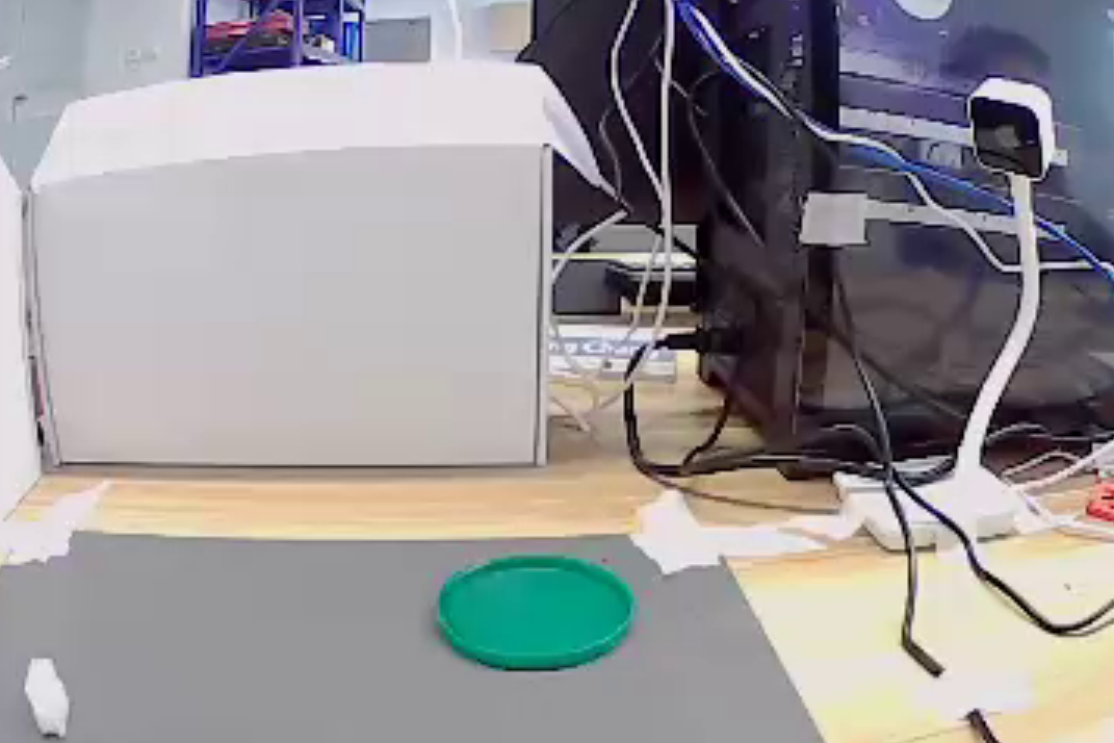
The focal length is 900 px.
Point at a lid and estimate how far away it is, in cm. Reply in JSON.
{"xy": [538, 610], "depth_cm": 38.3}
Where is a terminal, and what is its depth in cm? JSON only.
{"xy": [48, 700], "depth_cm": 26.1}
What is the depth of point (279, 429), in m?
0.523
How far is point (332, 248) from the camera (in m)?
0.486
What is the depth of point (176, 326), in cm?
49.1
